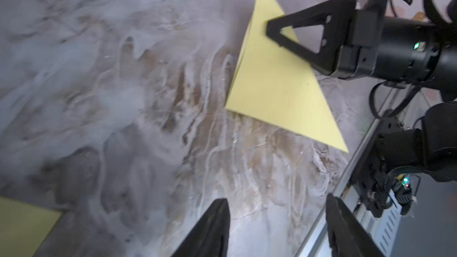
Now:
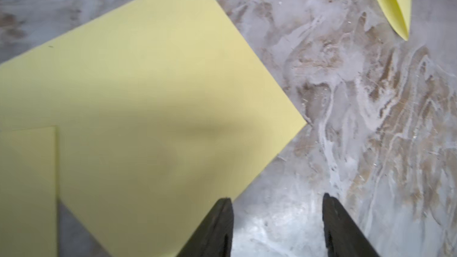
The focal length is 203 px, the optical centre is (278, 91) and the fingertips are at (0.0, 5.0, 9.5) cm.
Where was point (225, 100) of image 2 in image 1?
out of view
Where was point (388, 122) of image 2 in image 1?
[198, 144]
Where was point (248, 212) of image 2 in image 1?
out of view
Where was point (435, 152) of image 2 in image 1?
[262, 143]
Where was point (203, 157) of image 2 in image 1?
out of view
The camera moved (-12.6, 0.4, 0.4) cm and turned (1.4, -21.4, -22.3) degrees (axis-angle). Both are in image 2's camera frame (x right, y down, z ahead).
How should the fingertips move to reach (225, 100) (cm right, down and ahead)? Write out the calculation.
Same point in image 1: out of view, so can't triangulate
Estimated depth ≈ 15.1 cm
Right of the camera = (x - centre x) * depth / focal length = (225 - 278) * 15.1 / 203 = -3.9 cm
Down from the camera = (y - centre y) * depth / focal length = (100 - 91) * 15.1 / 203 = 0.7 cm
From the fingertips = (right, down, depth) - fingertips = (-3.9, 0.7, 15.1) - (0.0, 5.0, 9.5) = (-3.9, -4.3, 5.6) cm
If I closed now, would that point be between the fingertips? no
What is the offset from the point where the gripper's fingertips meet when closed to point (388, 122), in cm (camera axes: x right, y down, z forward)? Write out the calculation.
Same point in image 1: (198, 144)
Lens distortion: small
Corrected for the turn = (198, 144) rotated by (-1.4, 21.4, 22.3) degrees = (262, 127)
Disparity in x = 262 - 388 = -126 px
Pixels from centre = 262 - 278 = -16 px
Depth = (focal length * move right - pixels from centre * move ahead) / disparity = (203 * (-12.6) - (-16) * 0.4) / (-126) = (-2557.8 - (-6.4)) / (-126) = -2551.4 / (-126) = 20.2 cm
Right of the camera ≈ 11.0 cm
Down from the camera ≈ 2.9 cm
From the fingertips = (right, down, depth) - fingertips = (11.0, 2.9, 20.2) - (0.0, 5.0, 9.5) = (11.0, -2.1, 10.7) cm
If I closed now, would that point be between the fingertips? no
